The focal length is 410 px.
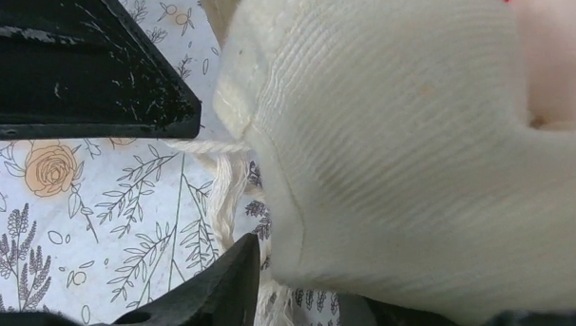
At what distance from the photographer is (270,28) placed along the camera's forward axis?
0.072m

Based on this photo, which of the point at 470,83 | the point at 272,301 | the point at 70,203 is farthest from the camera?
the point at 70,203

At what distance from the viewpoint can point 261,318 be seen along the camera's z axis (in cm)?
16.9

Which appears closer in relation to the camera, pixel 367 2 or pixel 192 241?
pixel 367 2

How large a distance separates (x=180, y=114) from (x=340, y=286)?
7.6 cm

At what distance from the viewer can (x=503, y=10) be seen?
0.202ft

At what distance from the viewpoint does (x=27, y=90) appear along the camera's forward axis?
0.102 metres

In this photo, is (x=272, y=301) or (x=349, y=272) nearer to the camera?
(x=349, y=272)

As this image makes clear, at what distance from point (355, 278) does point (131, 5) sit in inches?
8.36

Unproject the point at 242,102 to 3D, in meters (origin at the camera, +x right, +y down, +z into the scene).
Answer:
(-0.009, -0.012, 0.082)

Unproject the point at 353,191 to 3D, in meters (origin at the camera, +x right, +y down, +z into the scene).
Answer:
(0.011, 0.005, 0.071)

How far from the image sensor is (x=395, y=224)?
7.0cm

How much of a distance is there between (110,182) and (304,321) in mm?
112

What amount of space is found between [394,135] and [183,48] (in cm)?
17.8

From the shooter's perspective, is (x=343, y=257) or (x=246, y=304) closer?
(x=343, y=257)

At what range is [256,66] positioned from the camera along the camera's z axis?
0.077 meters

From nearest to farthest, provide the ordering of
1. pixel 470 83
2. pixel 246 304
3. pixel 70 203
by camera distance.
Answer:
pixel 470 83
pixel 246 304
pixel 70 203

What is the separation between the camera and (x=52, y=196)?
0.198 m

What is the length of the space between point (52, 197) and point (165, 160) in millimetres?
57

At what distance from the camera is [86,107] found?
0.111 meters

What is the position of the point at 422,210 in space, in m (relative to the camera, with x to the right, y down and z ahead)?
(0.022, 0.008, 0.067)

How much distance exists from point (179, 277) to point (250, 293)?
7.3 centimetres

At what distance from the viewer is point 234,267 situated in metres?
0.105
